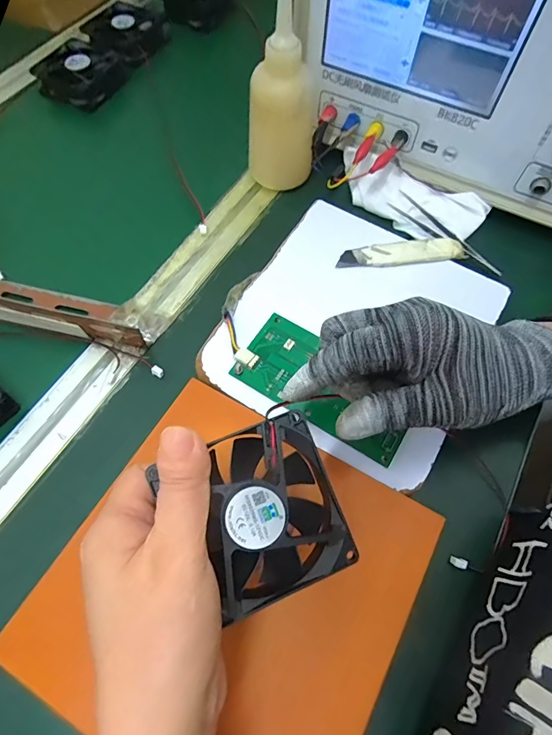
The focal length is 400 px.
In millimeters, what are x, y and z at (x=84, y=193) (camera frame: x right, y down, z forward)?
(-235, -212, 508)

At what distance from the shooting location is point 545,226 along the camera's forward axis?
1.249ft

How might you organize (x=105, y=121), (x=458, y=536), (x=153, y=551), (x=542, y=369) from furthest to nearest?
(x=105, y=121) > (x=458, y=536) > (x=542, y=369) > (x=153, y=551)

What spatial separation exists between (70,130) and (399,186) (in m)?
0.389

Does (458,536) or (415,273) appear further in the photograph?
(415,273)

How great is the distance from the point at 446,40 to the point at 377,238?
0.151 metres

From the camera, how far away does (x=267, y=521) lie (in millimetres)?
188

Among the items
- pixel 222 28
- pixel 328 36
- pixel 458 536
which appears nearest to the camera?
pixel 458 536

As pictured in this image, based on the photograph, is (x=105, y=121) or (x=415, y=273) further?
(x=105, y=121)

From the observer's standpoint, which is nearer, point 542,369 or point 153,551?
point 153,551

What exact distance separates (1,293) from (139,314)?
4.96 inches

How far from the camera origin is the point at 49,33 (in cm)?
54.3

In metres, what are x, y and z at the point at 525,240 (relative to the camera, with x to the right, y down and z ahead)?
(0.245, -0.124, 0.399)

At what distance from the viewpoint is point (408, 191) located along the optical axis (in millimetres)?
395

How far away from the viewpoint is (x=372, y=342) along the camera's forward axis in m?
0.209

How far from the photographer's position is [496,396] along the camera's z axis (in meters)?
0.205

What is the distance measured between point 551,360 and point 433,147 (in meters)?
0.264

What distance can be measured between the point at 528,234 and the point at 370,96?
0.199 metres

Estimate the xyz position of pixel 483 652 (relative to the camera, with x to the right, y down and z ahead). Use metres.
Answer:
(0.107, 0.148, 0.201)

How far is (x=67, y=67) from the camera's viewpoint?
1.548 feet

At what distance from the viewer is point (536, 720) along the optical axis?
16.1cm

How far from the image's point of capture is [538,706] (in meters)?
0.164

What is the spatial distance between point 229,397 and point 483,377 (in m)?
0.170
